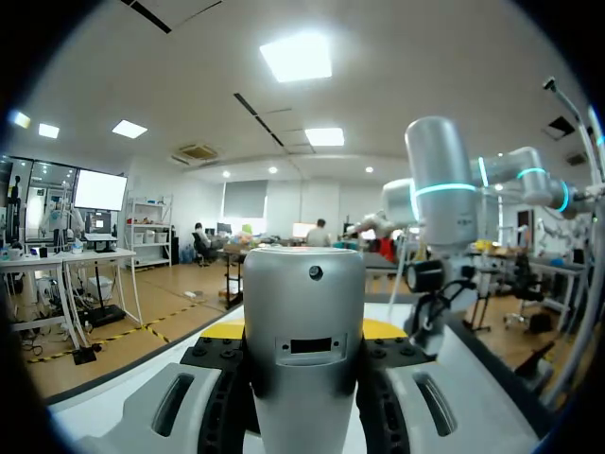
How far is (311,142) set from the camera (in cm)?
334.9

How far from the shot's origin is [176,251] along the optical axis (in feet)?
14.185

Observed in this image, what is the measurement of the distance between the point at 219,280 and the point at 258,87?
3.247 metres

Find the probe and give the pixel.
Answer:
[305,359]

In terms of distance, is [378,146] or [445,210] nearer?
[445,210]

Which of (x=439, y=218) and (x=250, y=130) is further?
(x=250, y=130)

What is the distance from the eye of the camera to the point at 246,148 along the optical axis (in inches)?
144.14

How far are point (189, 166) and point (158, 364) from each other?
5.406 metres

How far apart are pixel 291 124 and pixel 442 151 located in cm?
304.7

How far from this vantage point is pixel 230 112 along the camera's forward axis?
2.301 m

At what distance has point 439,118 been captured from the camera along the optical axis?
0.206 meters

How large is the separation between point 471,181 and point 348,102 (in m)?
2.511

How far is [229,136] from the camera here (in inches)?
120.40

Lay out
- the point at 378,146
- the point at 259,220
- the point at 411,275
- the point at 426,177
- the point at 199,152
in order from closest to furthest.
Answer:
the point at 426,177
the point at 411,275
the point at 378,146
the point at 199,152
the point at 259,220

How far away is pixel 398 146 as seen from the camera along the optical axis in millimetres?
3165

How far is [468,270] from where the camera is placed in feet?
0.626

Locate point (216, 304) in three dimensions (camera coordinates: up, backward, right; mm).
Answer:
(-916, -2311, -1189)

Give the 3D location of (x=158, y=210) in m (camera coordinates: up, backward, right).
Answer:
(0.583, -3.955, -3.695)
